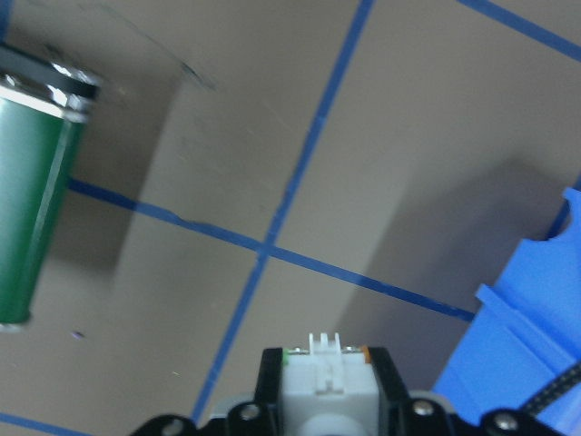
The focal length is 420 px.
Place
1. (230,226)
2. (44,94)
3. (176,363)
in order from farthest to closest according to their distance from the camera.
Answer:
1. (176,363)
2. (230,226)
3. (44,94)

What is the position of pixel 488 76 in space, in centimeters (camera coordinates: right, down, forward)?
(15.6, -11.3, 33.5)

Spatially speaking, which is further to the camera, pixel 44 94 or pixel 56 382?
pixel 56 382

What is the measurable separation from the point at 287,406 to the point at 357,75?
0.869ft

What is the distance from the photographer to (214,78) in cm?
31.7

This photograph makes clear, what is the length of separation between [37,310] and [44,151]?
0.567ft

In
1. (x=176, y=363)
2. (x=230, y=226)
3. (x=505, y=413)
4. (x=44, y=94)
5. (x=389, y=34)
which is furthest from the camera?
(x=176, y=363)

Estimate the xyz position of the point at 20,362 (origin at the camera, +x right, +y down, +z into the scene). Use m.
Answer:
(-0.244, 0.130, 0.372)

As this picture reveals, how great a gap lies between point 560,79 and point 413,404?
1.095ft

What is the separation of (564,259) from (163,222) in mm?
326

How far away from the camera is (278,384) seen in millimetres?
127

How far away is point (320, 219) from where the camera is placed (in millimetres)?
357

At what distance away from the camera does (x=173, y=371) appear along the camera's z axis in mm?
387

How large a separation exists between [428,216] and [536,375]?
0.15 metres

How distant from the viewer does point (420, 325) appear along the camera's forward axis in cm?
39.6

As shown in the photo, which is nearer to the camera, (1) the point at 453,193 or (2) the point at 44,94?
(2) the point at 44,94

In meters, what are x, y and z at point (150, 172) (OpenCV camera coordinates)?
(-0.114, -0.036, 0.334)

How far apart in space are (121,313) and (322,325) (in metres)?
0.18

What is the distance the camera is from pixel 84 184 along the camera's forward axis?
33.2 cm

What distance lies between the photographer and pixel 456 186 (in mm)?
359

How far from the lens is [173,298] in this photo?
0.37 metres

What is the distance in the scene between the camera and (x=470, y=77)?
33.4 centimetres
